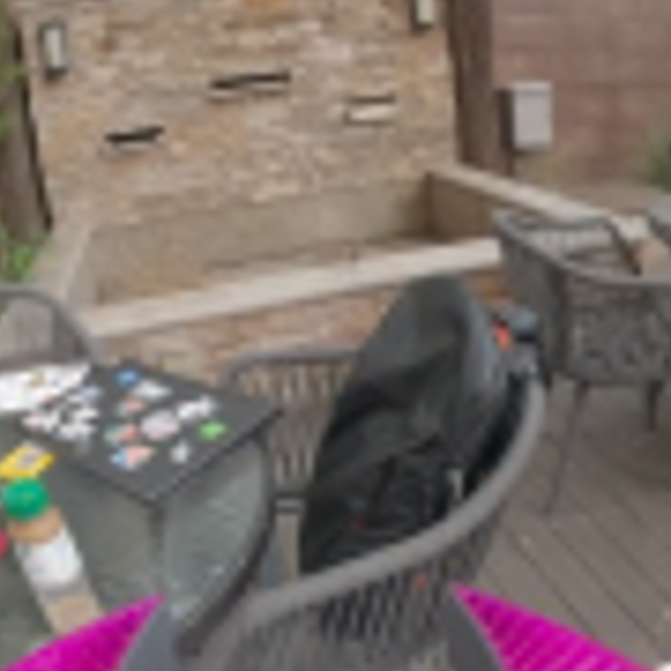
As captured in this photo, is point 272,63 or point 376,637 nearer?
point 376,637

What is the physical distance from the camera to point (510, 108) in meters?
4.224

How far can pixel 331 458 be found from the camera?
928 millimetres

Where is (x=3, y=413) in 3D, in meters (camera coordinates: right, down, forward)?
(-0.553, 0.129, 0.987)

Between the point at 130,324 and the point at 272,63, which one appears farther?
the point at 272,63

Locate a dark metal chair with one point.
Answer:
(354, 607)

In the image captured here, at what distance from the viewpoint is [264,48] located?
11.641 feet

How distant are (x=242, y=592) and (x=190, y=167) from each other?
337.2 centimetres

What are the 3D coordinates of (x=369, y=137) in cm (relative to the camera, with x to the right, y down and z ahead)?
(21.6, -123.0, 393.6)

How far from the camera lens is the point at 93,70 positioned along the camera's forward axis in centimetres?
329.0

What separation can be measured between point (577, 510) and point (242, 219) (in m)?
2.767

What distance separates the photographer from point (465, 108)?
3983 mm

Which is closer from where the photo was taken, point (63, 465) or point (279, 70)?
point (63, 465)

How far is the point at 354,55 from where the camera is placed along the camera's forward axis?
12.191 ft

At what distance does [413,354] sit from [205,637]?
438mm

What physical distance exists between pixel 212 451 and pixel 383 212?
348.4cm

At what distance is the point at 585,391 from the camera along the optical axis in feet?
5.535

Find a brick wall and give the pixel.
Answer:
(257, 55)

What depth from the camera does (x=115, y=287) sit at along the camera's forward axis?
3.777 meters
